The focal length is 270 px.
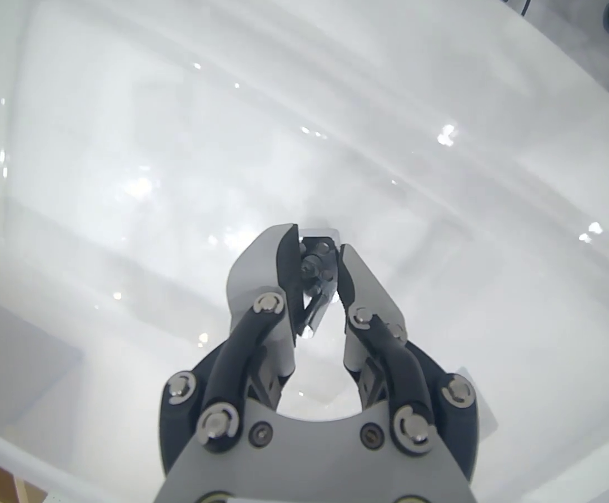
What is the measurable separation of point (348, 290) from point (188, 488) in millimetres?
78

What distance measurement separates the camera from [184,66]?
0.398 feet

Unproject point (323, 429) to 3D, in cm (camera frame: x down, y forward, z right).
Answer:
(4.2, 6.3, 0.4)

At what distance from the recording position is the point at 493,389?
0.629ft

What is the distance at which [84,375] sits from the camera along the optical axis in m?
0.209

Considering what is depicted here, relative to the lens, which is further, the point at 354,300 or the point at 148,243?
the point at 148,243

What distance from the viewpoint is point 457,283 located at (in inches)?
6.26

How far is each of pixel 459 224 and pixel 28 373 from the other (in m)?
0.354

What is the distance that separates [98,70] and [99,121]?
0.081ft

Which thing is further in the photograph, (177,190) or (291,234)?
(177,190)

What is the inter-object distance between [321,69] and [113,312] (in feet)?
0.659

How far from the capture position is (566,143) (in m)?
0.123

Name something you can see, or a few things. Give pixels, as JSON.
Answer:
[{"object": "clear plastic tray", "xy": [118, 150]}]

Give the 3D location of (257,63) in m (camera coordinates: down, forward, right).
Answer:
(-0.087, 0.119, -0.022)

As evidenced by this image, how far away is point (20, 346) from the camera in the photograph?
0.646 ft

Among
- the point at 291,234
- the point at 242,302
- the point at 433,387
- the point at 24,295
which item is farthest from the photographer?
the point at 24,295

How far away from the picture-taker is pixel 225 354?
7.8 cm

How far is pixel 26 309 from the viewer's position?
18.4 centimetres
